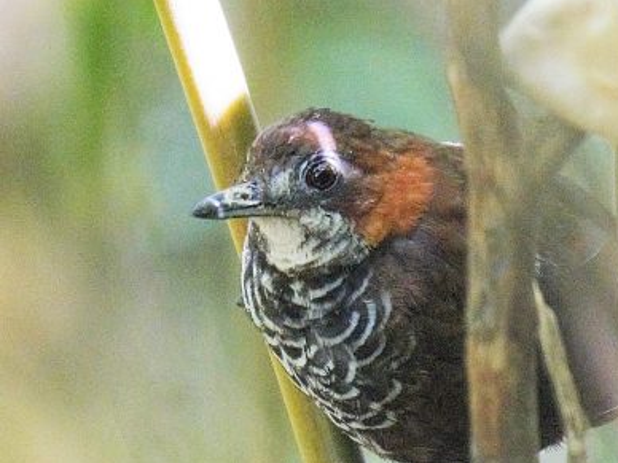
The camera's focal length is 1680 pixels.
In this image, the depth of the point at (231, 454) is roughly 13.6 inches.
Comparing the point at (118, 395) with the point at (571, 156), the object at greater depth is the point at (118, 395).
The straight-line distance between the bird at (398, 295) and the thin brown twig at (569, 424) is 1.6 inches.
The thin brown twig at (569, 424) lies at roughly 11.9 inches from the camera.
